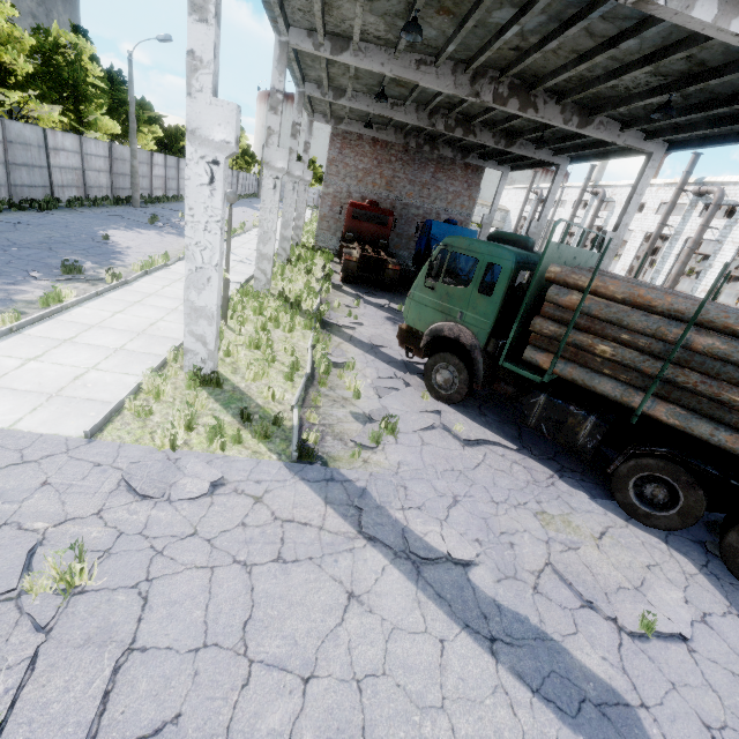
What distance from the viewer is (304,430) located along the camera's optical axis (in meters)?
6.72

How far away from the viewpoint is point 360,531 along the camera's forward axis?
4.95 meters

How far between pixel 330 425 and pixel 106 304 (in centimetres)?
747

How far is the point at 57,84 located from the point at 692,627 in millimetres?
38156

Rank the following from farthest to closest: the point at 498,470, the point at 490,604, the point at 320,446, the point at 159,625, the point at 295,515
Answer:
1. the point at 498,470
2. the point at 320,446
3. the point at 295,515
4. the point at 490,604
5. the point at 159,625

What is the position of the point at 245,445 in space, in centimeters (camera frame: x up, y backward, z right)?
(-123, -601, -202)

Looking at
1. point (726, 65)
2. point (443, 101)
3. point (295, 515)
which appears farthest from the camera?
point (443, 101)

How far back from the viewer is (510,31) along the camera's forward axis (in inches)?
338

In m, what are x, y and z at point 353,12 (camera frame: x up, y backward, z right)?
(9.13, -9.44, -0.40)

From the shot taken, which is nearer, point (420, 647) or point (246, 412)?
point (420, 647)

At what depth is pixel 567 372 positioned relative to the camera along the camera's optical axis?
658cm

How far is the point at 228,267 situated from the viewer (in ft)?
31.9

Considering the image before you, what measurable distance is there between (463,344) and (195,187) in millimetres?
5883

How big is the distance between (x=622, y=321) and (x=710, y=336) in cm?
107

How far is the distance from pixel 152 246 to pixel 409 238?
16.6 metres

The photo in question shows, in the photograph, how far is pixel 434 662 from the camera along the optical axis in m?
3.69

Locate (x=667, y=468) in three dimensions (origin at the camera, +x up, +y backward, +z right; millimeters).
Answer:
(-1602, -5996, 4844)

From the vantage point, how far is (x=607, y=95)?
1109cm

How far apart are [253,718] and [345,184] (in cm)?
2679

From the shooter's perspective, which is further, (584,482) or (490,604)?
(584,482)

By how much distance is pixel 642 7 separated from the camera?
5.86m

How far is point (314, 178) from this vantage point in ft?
262

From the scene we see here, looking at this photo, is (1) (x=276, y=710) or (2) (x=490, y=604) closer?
(1) (x=276, y=710)
